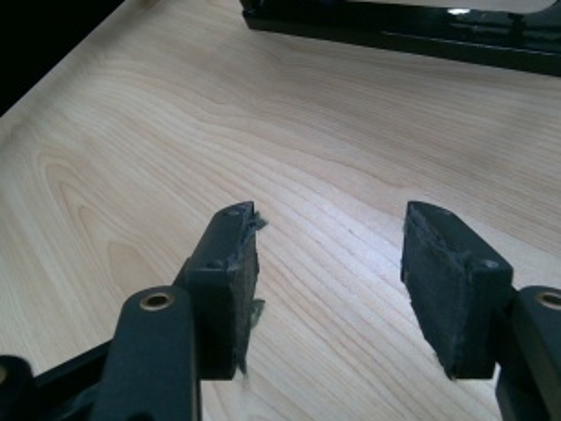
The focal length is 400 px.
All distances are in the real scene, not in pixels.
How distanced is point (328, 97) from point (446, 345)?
0.20 m

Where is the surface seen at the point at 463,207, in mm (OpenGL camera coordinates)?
(84, 1, -178)

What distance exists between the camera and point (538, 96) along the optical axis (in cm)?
19.1

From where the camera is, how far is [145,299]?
7.2cm

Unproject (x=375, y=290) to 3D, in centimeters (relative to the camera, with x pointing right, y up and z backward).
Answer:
(4.3, -3.6, -17.6)

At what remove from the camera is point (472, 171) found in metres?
0.19

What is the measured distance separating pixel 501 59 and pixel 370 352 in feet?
0.55

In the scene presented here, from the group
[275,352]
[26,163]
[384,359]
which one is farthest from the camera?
[26,163]

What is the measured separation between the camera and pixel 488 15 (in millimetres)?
217

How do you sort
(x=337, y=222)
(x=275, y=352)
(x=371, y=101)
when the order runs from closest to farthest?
(x=275, y=352), (x=337, y=222), (x=371, y=101)

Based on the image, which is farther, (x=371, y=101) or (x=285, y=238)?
(x=371, y=101)

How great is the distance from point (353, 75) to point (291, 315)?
158mm

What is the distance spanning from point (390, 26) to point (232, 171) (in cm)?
13.6

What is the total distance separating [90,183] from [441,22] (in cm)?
27.8

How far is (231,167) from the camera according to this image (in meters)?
0.26

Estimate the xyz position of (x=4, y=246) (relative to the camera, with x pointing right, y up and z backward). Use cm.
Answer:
(-22.3, -2.9, -32.9)

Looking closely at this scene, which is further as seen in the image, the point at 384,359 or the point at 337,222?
the point at 337,222

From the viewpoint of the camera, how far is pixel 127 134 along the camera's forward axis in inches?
13.21

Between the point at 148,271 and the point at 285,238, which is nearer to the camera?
the point at 285,238

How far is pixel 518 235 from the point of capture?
0.531 ft

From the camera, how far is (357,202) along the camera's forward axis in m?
0.20

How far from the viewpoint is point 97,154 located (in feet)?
1.12

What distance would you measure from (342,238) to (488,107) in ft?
0.34
